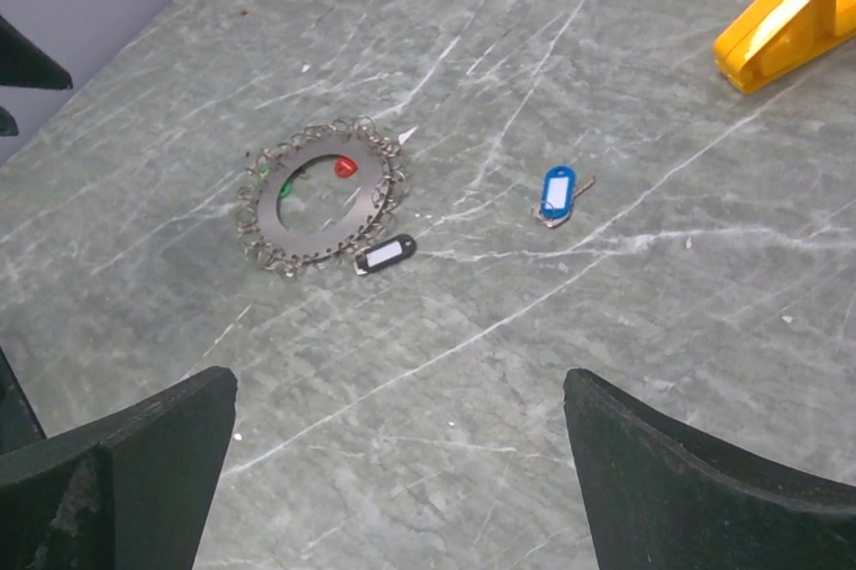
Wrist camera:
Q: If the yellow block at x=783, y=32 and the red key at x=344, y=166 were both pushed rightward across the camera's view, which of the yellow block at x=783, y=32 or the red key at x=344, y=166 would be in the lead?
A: the yellow block
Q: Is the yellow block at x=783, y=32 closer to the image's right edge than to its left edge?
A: yes
